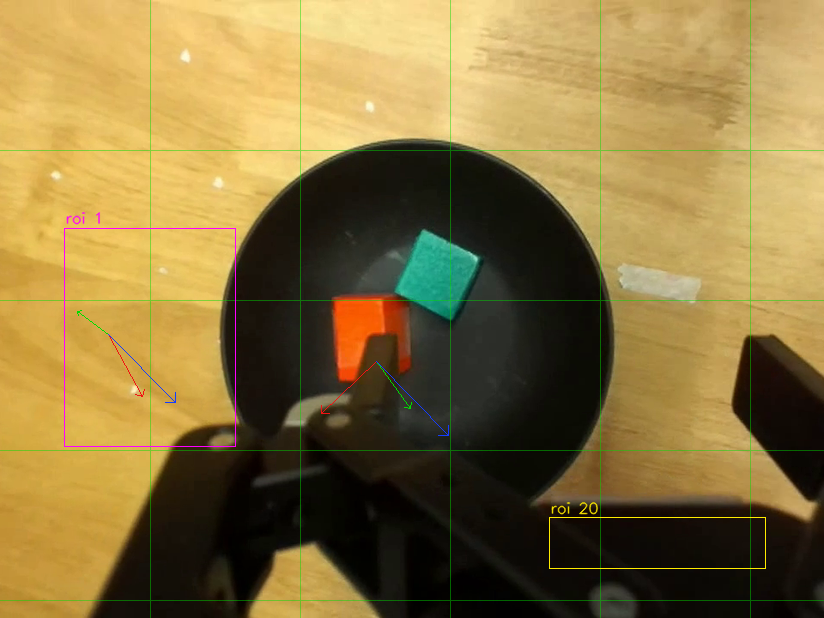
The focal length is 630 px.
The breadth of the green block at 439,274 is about 35 mm.
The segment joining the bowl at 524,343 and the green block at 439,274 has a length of 57 mm.
